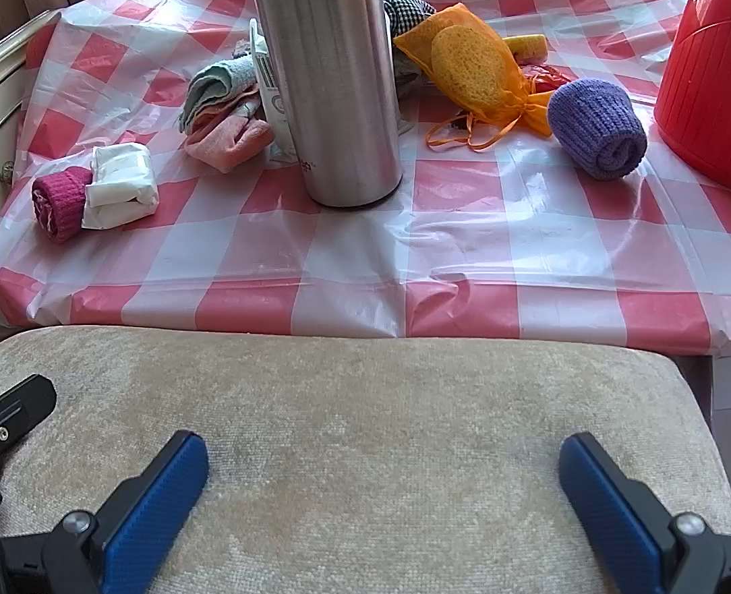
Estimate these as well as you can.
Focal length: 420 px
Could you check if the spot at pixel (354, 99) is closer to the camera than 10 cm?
No
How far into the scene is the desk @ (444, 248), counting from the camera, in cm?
Around 22.0 cm
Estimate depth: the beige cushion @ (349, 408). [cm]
Around 13.8 cm
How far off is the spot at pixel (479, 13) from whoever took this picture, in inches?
Around 19.3 in
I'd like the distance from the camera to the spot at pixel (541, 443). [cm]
Around 11.8 cm
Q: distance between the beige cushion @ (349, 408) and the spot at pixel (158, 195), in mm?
Around 239 mm
